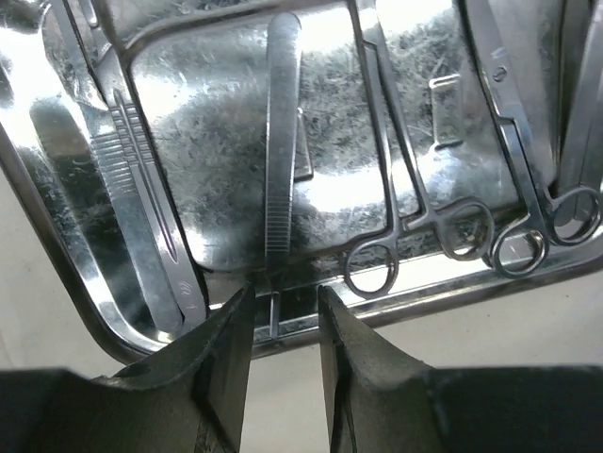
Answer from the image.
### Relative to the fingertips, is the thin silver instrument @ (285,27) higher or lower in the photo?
The thin silver instrument @ (285,27) is higher in the photo.

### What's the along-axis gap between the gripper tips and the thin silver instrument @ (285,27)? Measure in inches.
The thin silver instrument @ (285,27): 1.9 inches.

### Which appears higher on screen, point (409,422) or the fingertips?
The fingertips are higher in the 2D image.

